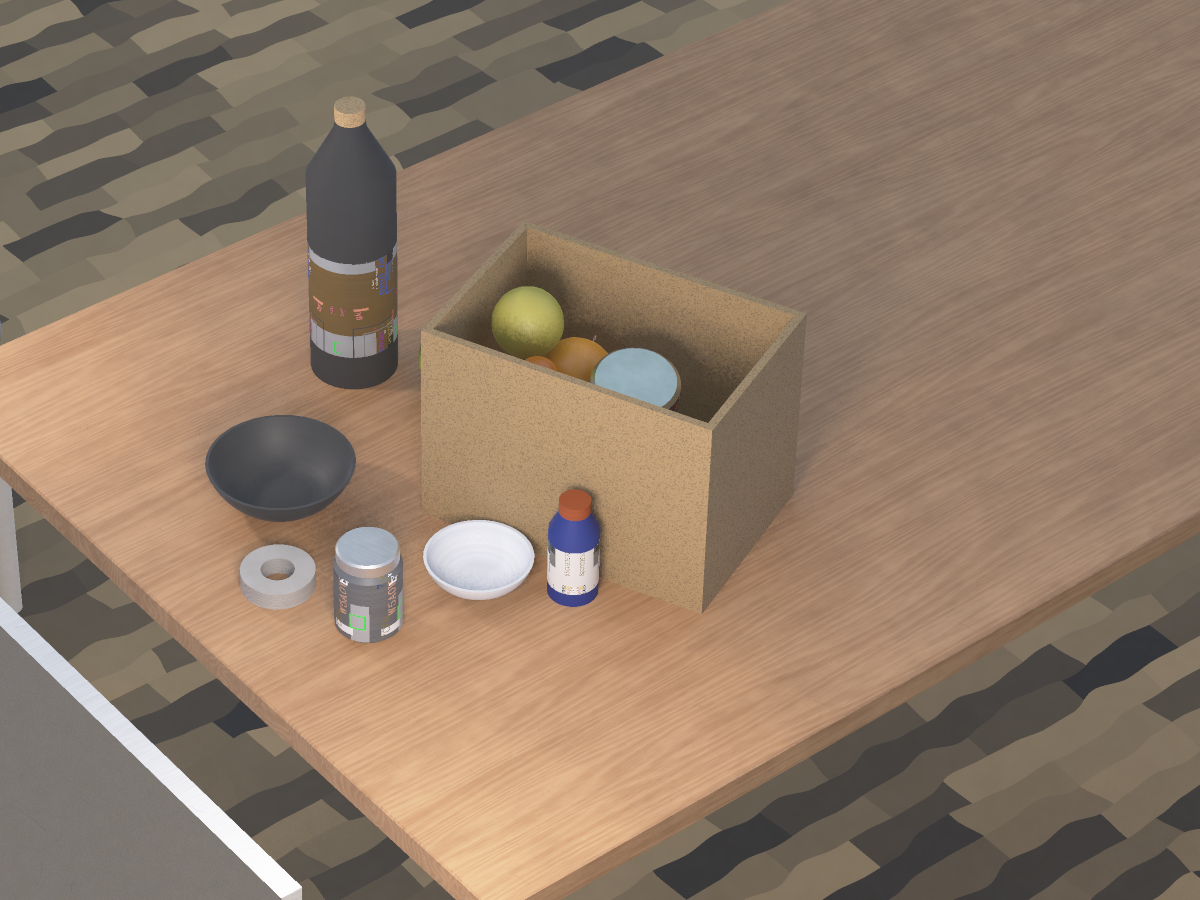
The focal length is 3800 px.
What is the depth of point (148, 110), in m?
5.833
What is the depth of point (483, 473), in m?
3.578
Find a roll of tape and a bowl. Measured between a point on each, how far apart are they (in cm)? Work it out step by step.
Roll of tape: pixel (277, 589), depth ≈ 352.9 cm
Bowl: pixel (280, 466), depth ≈ 368.9 cm
Difference across the image ≈ 11.4 cm
Depth difference = 368.9 - 352.9 = 16.0 cm
Total distance = √(difference across the image² + depth difference²) = √(11.4² + 16.0²) = 19.6 cm
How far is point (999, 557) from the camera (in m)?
3.621
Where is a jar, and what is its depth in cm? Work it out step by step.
Location: (368, 585)
Opposite edges: (368, 527), (368, 642)
Size in pixels = 642 - 527 = 115 px
Physical size ≈ 10.7 cm
Distance from the camera = focal length × physical size / size in pixels = 3800 × 10.7 / 115 = 353.6 cm
